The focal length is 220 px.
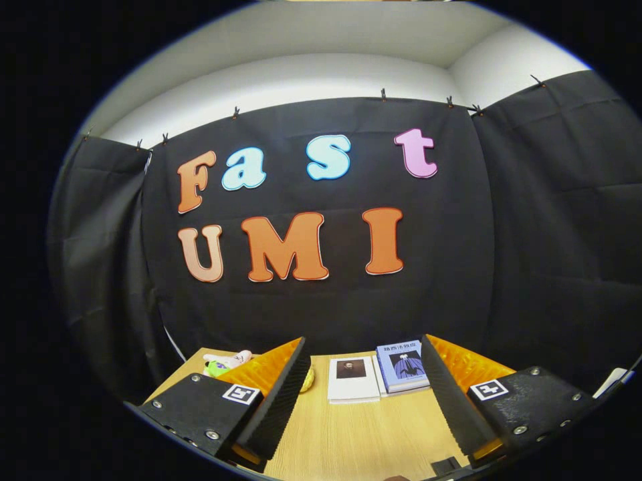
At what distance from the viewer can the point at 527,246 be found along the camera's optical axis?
2.040 ft

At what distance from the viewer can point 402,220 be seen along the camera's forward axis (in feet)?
2.832

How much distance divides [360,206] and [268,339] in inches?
32.01

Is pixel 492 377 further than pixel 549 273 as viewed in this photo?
No

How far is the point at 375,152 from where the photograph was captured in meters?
0.874

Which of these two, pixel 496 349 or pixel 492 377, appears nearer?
pixel 492 377

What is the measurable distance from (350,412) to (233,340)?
72.9cm

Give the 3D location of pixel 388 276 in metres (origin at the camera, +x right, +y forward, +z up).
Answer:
(0.279, 0.869, -0.175)

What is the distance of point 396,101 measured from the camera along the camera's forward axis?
86.8 cm

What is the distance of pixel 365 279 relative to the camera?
0.877m

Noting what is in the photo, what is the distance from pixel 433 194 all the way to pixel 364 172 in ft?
1.073

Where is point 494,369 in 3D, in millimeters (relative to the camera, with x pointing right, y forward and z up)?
(83, 65, -76)

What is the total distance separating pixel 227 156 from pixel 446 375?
1163 mm

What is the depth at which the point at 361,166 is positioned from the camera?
2.888ft

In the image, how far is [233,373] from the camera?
0.092 m

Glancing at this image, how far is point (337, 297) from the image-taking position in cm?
88.9

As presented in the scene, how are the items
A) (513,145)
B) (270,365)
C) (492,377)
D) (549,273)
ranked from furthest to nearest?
(513,145)
(549,273)
(270,365)
(492,377)
